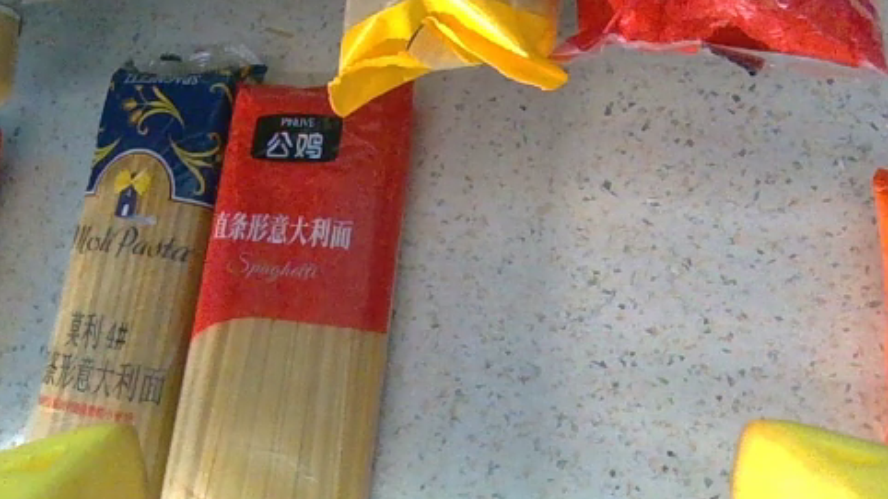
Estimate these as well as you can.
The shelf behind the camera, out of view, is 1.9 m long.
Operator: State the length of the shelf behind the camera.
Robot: The shelf behind the camera is 1.9 m long.
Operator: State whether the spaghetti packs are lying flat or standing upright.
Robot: The spaghetti packs are lying flat.
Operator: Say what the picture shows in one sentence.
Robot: The picture shows two packs of spaghetti on a speckled surface, with parts of other colourful packages around the edges and yellow gripper tips in the lower corners.
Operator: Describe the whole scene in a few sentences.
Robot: Two packs of spaghetti lie side by side on a pale speckled surface, one with a dark blue and yellow design and the other with a red top. Parts of a yellow package and a red package show at the top edge, and something orange-red is at the right edge. Two yellow gripper tips reach in from the bottom corners.
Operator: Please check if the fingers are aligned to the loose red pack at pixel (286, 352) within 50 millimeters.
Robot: no
